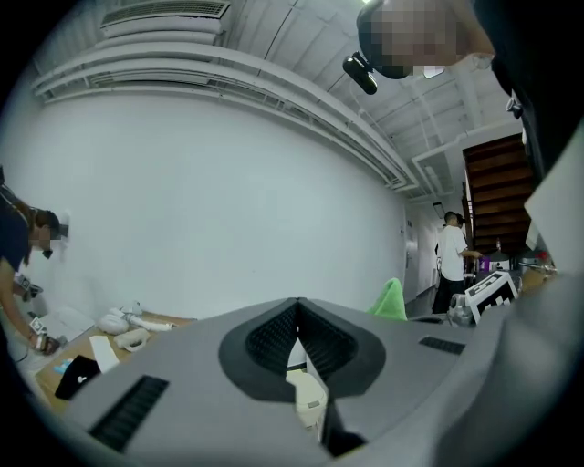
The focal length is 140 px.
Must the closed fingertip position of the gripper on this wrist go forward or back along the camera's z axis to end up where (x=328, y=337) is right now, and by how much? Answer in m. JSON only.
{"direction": "back", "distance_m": 0.039}

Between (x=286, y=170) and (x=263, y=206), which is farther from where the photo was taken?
(x=286, y=170)

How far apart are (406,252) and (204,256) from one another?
3315 millimetres

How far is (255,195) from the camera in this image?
111.4 centimetres

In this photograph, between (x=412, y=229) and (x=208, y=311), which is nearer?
(x=208, y=311)

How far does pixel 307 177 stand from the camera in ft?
4.58

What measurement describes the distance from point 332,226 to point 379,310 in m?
1.31

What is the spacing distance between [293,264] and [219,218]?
0.71m

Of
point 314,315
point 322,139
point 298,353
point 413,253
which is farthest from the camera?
point 413,253

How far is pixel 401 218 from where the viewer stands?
240.7 centimetres

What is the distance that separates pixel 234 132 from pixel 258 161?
0.40 metres

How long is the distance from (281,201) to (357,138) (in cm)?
124.2

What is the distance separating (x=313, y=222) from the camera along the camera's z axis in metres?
1.34

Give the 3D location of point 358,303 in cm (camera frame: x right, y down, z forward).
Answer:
(80.5, 88.3, 150.4)

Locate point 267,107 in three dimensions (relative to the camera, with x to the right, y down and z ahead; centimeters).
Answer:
(-26.3, -130.1, 112.6)

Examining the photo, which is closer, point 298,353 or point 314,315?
point 314,315

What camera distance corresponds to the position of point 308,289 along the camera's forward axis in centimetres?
122.0

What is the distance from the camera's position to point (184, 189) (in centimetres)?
85.7

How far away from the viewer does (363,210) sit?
177.6 cm

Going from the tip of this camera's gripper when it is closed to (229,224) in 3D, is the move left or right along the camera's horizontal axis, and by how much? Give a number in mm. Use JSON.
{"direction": "left", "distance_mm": 490}

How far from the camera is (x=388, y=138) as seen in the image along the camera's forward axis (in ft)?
5.03

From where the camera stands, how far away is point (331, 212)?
1.48 meters

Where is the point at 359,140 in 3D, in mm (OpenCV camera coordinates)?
(812, -1139, 1416)

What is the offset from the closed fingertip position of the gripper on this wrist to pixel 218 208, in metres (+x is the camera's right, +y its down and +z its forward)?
(-0.574, -0.235, 0.853)

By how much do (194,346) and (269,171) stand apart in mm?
1323

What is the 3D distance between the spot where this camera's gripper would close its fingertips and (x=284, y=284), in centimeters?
108.6

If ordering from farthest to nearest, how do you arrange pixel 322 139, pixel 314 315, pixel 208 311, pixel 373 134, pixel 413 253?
pixel 413 253, pixel 322 139, pixel 373 134, pixel 208 311, pixel 314 315
